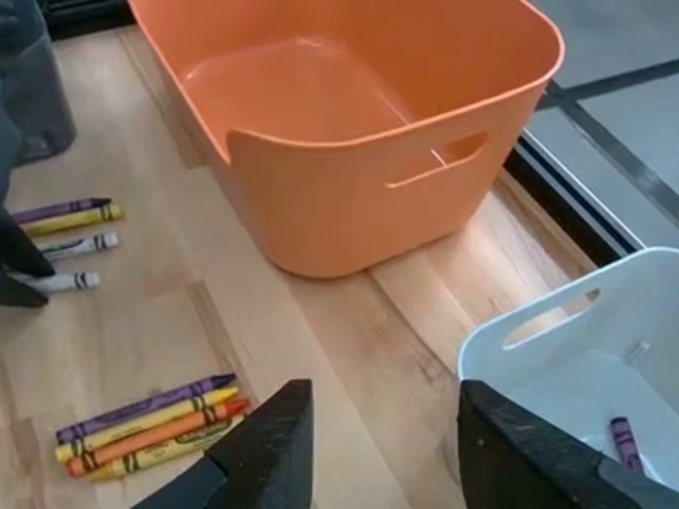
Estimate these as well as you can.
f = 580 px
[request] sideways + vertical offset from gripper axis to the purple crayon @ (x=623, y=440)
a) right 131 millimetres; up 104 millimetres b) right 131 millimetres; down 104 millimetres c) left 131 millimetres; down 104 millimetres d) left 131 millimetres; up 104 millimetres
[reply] b
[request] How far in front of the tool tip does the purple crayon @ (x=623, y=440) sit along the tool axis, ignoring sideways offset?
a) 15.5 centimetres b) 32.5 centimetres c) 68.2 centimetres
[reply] a
